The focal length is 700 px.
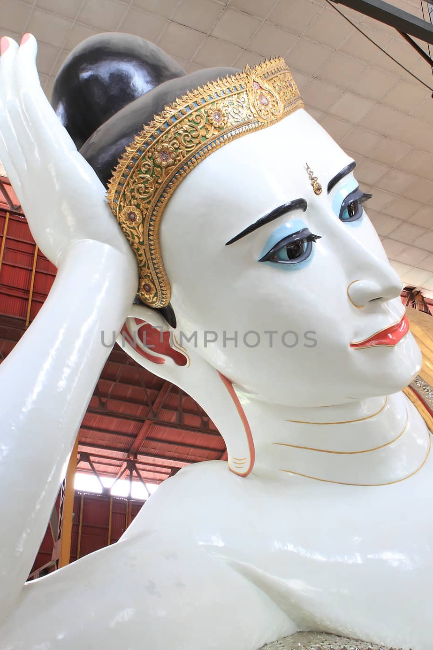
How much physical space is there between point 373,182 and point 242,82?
11009mm

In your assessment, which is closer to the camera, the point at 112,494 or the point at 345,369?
the point at 345,369

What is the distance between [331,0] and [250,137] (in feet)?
9.37

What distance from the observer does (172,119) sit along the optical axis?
8.64 feet

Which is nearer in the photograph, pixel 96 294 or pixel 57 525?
pixel 96 294

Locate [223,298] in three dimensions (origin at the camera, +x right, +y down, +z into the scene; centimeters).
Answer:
(3, -10, 259)

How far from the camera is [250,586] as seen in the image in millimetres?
2556

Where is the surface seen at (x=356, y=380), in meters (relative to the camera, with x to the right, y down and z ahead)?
(0.51, 0.20, 2.56)

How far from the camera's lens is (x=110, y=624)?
2.21m

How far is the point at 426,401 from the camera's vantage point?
325 cm

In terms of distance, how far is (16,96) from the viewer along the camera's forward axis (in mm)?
2738

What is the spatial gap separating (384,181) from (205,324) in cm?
1137

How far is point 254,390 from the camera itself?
2762 millimetres

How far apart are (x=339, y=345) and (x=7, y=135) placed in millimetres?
1516

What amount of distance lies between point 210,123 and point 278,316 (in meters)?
0.78

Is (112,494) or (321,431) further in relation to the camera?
(112,494)

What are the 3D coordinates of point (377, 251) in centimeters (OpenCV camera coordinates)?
(63, -28, 272)

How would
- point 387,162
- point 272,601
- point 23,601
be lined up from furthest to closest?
point 387,162
point 272,601
point 23,601

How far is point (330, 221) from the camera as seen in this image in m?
2.60

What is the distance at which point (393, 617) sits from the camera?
244 centimetres

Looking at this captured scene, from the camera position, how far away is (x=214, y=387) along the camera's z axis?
2971 millimetres

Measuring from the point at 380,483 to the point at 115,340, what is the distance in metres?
1.20

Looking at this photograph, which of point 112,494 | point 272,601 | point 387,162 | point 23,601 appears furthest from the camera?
point 112,494
